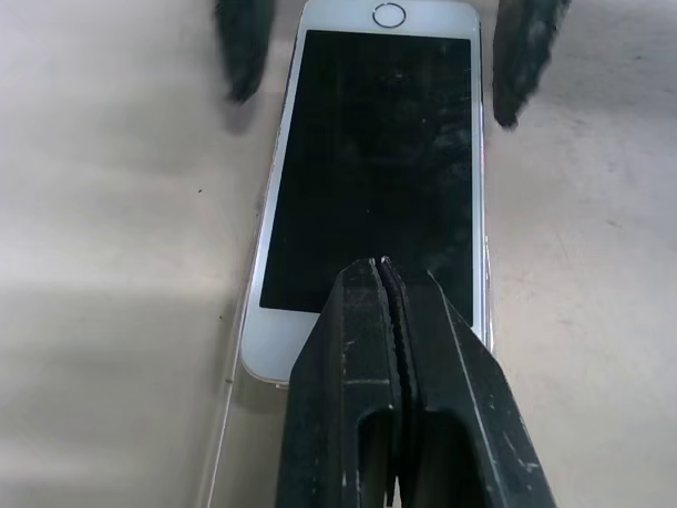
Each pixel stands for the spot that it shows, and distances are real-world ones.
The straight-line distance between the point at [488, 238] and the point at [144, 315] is 0.093 metres.
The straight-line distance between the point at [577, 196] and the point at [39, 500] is 0.154 metres.
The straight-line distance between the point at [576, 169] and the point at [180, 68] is 0.132 metres.
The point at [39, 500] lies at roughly 0.094 metres from the camera.
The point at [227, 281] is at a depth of 0.115 metres.
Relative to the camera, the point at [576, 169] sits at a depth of 0.129 metres.
